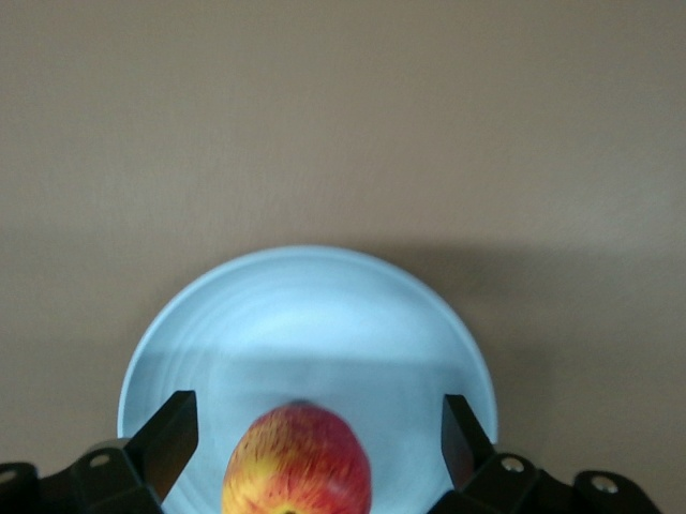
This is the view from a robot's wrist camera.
Is the apple at (298,458) out past 40 centimetres from the camera? Reply YES or NO. -> NO
Let me check the distance from the apple at (298,458) to point (75,242). (in cm) -> 18 centimetres
Please report the distance between the lens and point (465,189). (in cm) -> 24 centimetres
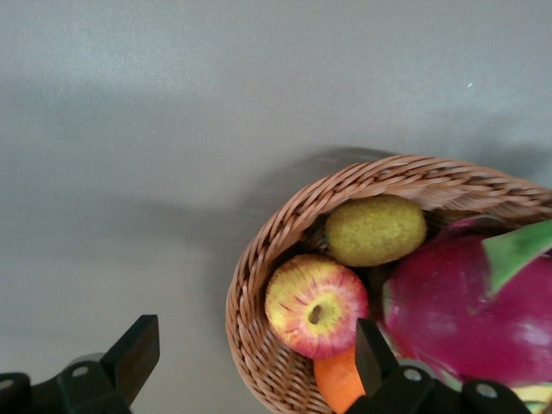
Is the kiwi at (375,228) out past 13 centimetres from the camera? Reply YES or NO. -> YES
Let me check the distance from the kiwi at (375,228) to the apple at (316,304). (in cm) -> 6 centimetres
Please report the distance between the lens and the apple at (316,304). (in cm) -> 22 centimetres
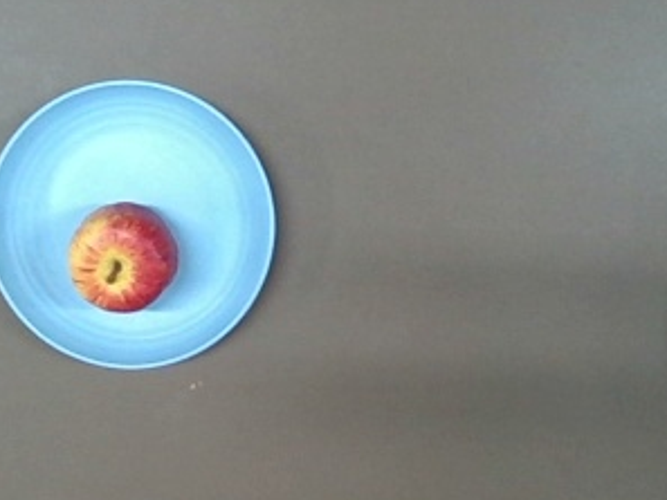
Is the apple at (122,258) out past 30 centimetres from the camera? Reply YES or NO. -> YES
Let me check the distance from the apple at (122,258) to point (558,133). (in cm) -> 32 centimetres
Please report the distance between the lens and point (84,16). (in cm) -> 60 centimetres
